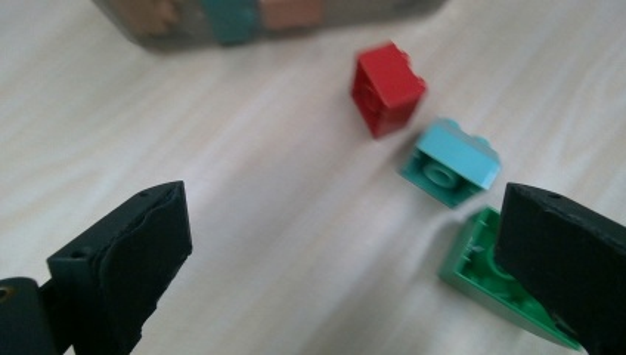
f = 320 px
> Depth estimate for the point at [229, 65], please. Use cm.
18.3 cm.
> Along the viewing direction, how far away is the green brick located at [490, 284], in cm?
Maybe 12.5 cm.
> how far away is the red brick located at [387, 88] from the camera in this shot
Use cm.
That's 14.1 cm.
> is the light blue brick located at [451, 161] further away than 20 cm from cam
No
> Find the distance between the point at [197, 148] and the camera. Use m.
It's about 0.167 m away.
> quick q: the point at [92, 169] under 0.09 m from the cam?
No
